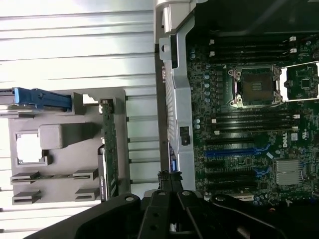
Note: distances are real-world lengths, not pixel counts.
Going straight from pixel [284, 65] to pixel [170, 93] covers ten inches.
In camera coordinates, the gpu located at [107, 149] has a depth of twelve inches.
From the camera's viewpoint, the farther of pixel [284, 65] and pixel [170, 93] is pixel [284, 65].
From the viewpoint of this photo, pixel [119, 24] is fourteen inches away.
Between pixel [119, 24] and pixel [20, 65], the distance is eight inches.
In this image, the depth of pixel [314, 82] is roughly fourteen inches.
